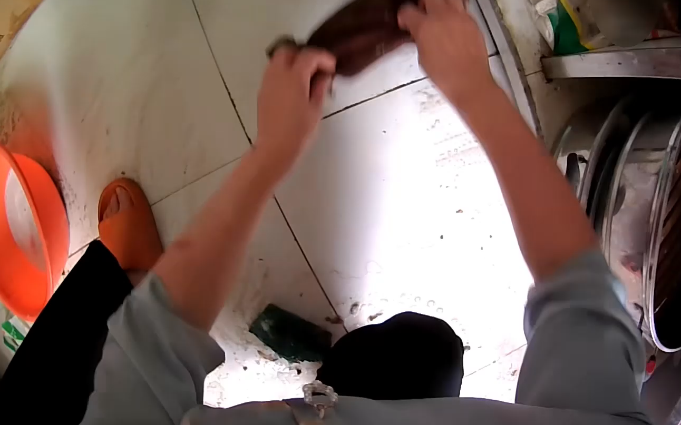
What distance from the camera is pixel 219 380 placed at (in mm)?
559

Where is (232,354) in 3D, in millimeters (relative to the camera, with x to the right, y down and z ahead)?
(-205, 267, 546)

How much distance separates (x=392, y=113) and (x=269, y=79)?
8.28 inches

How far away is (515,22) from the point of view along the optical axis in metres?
0.341

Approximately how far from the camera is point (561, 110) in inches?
14.90

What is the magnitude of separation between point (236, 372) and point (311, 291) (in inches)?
9.82

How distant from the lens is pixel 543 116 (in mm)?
380

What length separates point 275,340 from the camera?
0.518m

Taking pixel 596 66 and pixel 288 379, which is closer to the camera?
pixel 596 66

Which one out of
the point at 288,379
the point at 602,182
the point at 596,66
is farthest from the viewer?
the point at 288,379

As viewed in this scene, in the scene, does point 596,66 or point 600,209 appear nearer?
point 596,66

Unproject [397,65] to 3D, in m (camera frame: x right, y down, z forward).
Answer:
(0.081, -0.214, 0.432)

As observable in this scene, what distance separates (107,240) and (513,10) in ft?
2.196

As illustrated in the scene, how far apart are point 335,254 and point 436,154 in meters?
0.219

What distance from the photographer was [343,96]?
44.0 centimetres

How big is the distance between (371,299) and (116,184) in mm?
460

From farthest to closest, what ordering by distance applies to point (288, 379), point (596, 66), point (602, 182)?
point (288, 379)
point (602, 182)
point (596, 66)

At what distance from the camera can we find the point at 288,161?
0.975 ft

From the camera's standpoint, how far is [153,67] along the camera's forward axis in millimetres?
399

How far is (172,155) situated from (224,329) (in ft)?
1.021

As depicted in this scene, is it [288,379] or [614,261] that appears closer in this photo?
[614,261]

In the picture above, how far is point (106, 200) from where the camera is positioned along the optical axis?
0.423 meters

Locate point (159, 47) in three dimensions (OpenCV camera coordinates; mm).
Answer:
(-280, -246, 391)
